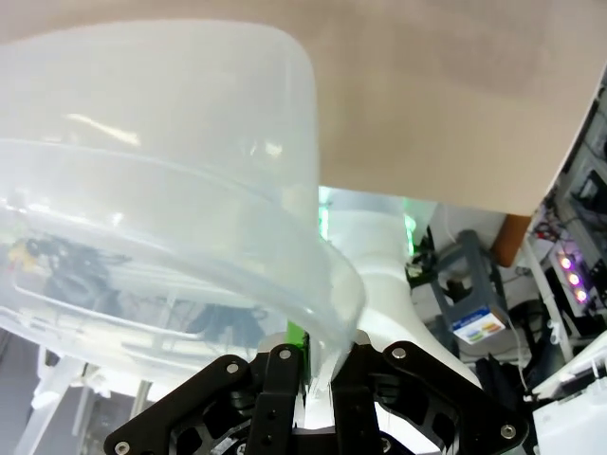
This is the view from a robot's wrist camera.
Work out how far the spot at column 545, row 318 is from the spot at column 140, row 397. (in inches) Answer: Roughly 95.4 in.
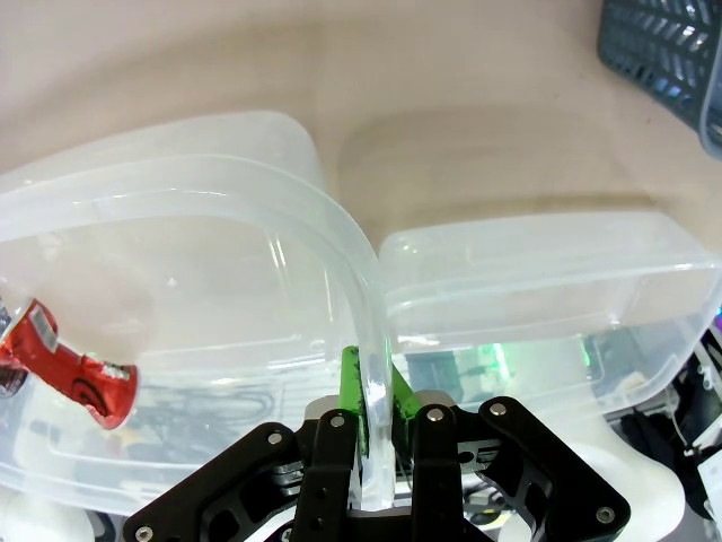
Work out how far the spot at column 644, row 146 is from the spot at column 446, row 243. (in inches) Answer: Roughly 7.8 in.
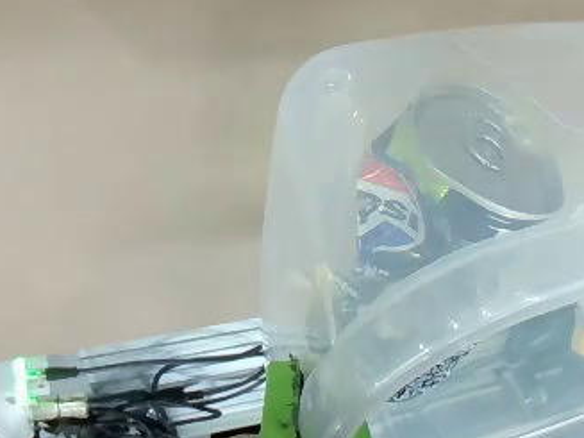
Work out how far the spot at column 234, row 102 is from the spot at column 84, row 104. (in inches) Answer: Roughly 3.0 in.
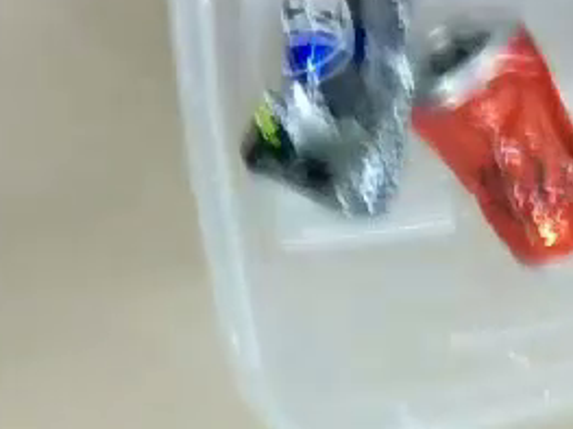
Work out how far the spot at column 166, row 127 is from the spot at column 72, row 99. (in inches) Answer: Roughly 1.9 in.
